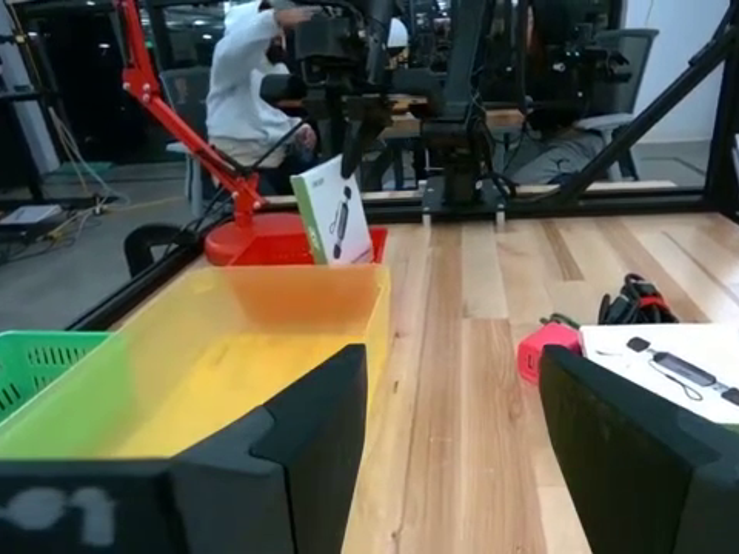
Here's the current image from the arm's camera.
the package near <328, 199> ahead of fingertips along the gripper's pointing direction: 0.378m
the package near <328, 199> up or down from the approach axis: down
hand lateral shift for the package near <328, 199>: left 0.092m
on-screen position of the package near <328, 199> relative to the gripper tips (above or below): above
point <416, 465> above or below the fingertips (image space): below
